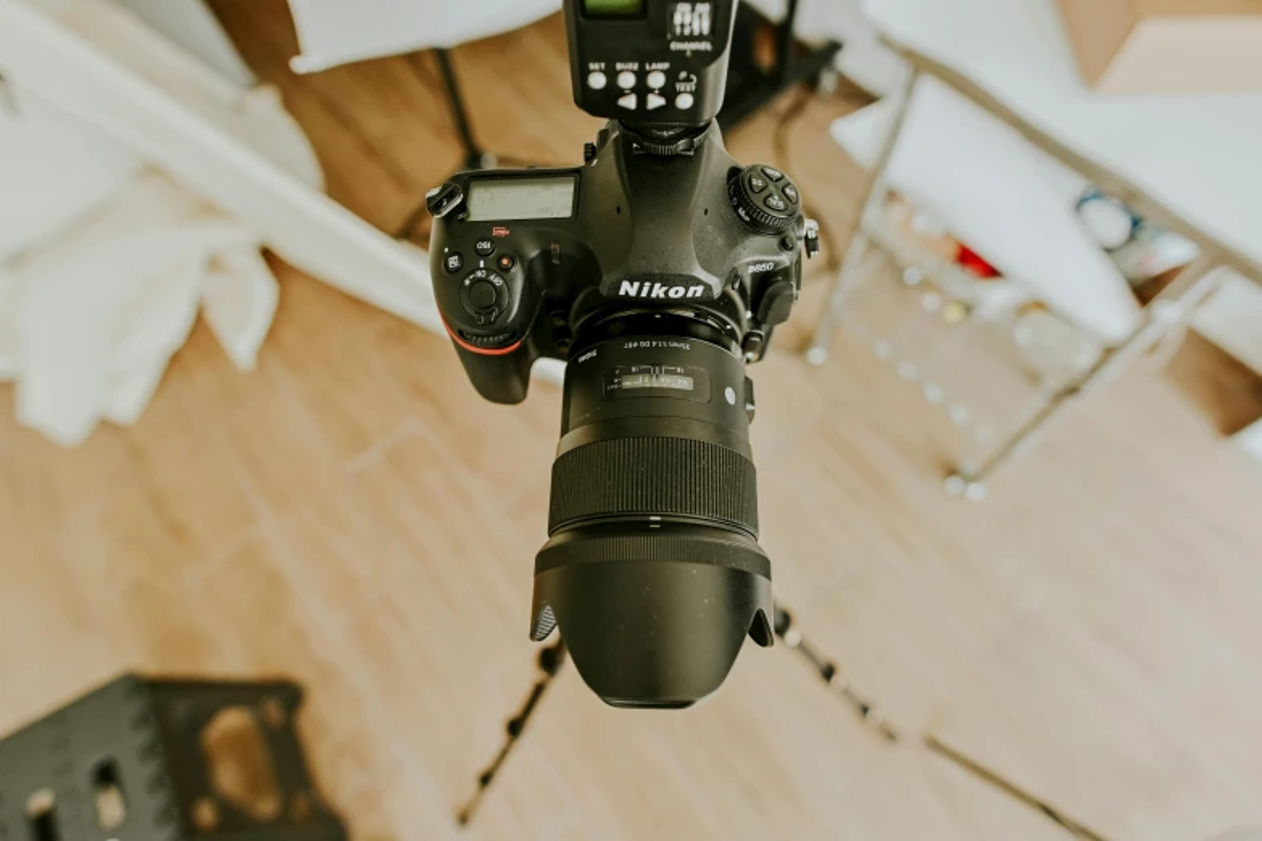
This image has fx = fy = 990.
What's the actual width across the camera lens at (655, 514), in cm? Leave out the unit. 7.6
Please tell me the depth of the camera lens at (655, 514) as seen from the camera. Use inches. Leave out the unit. 14.5
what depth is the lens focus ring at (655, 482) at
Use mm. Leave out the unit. 369
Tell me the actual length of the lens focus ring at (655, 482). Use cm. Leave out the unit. 7.7
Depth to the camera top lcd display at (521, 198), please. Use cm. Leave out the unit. 38.0
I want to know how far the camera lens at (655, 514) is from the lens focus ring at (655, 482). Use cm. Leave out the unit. 1.2
